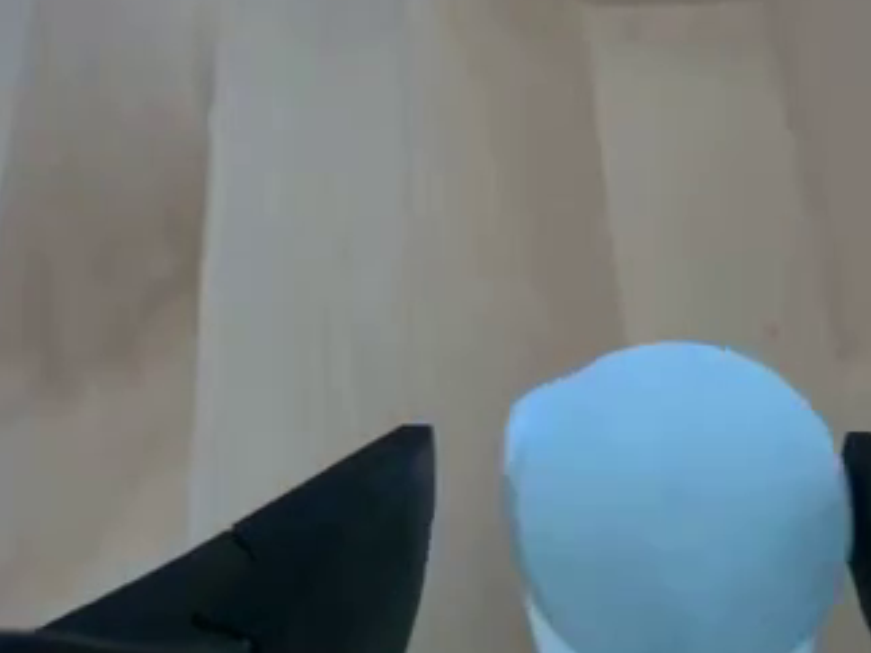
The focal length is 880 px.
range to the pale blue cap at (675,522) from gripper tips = 11 mm
